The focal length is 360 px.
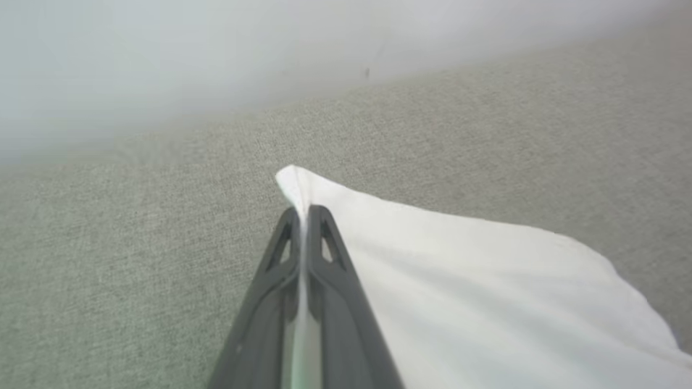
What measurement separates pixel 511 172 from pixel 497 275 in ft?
0.203

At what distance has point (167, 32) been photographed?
0.882 ft

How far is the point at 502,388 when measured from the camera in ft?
0.378

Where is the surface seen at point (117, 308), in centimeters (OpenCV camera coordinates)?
(-8.2, 4.1, 11.4)

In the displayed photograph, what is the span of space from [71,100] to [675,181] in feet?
1.355

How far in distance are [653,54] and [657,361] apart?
9.97 inches

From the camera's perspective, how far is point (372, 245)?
5.68 inches

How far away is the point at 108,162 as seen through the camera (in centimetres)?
16.4

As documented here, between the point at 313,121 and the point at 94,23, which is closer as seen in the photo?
the point at 313,121

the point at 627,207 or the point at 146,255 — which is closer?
the point at 146,255

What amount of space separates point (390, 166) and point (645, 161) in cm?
13.3

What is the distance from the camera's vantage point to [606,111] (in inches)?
8.75

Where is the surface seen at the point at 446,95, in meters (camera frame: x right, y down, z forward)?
(0.060, -0.060, 0.224)

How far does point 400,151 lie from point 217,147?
95 mm

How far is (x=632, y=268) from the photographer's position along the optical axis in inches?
5.88

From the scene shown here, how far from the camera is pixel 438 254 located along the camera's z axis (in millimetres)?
143

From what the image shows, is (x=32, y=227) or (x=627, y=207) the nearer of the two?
(x=32, y=227)

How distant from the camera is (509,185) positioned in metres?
0.173

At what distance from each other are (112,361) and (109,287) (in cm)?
2.8

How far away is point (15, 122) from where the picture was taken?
0.865 feet

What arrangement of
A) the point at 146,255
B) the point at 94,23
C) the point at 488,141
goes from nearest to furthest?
the point at 146,255 → the point at 488,141 → the point at 94,23

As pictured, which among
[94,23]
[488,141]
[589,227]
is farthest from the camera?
[94,23]

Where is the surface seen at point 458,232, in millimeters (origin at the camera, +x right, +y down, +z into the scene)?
(46, 16, 152)
